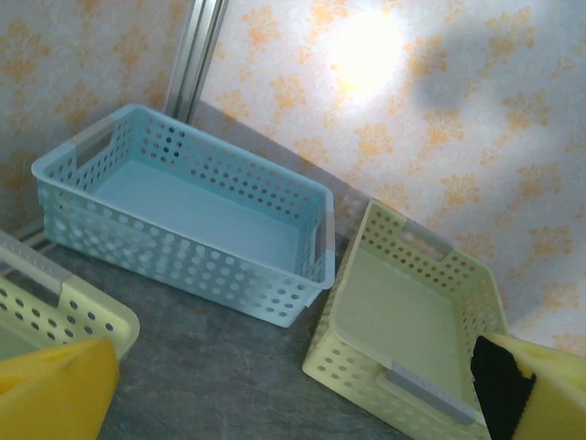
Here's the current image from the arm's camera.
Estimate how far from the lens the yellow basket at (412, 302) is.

52.8cm

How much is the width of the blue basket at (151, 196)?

29.5cm

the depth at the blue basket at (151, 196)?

47.0cm

